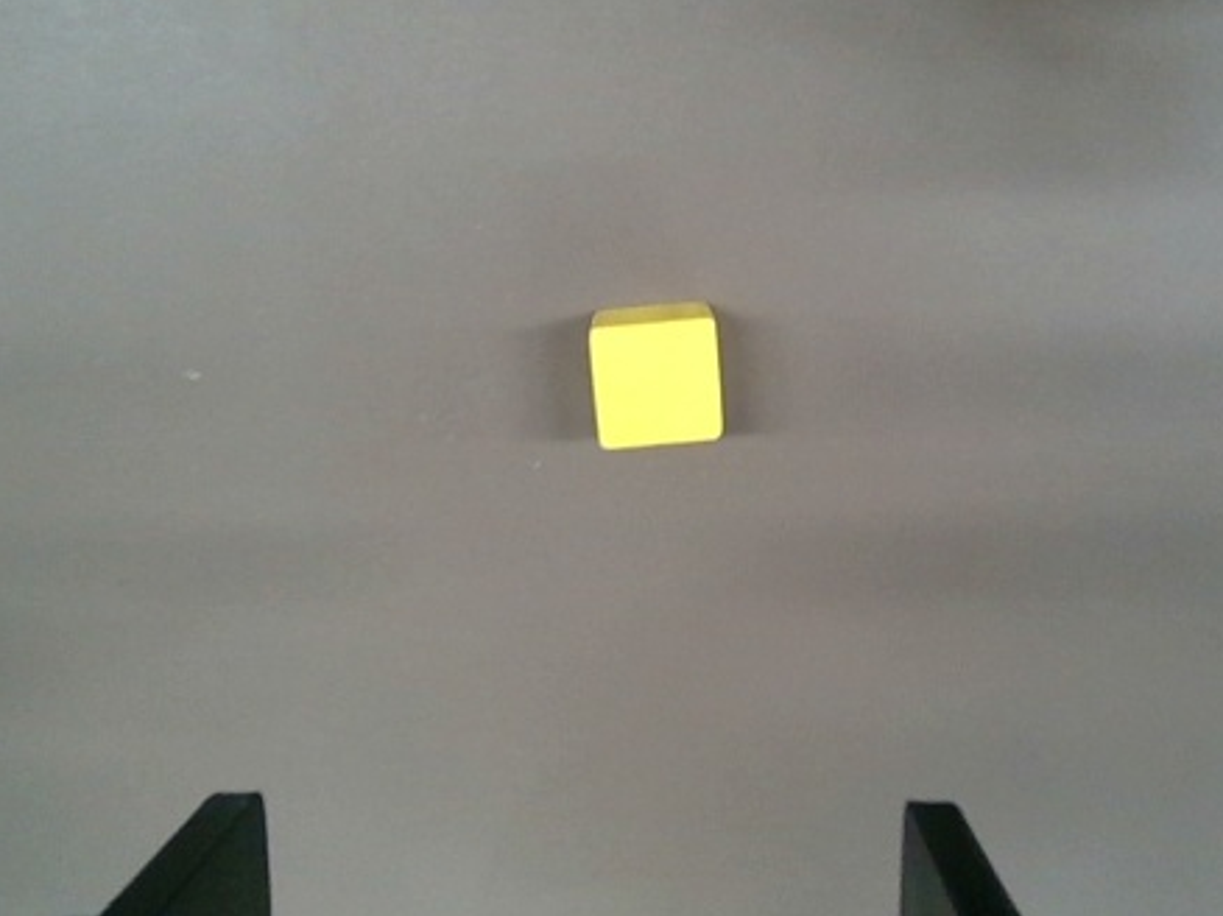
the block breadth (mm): 55
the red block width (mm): red block not visible
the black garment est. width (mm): not in this picture
